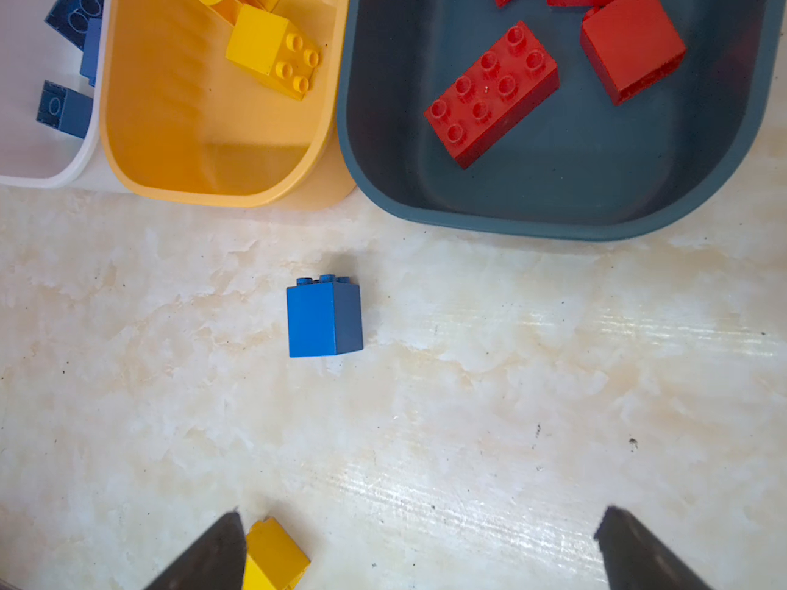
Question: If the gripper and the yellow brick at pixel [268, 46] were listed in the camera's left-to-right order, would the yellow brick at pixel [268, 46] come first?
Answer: Yes

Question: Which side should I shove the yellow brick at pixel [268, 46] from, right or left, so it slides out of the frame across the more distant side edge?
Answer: Left

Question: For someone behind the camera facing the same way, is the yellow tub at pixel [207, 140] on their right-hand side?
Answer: No

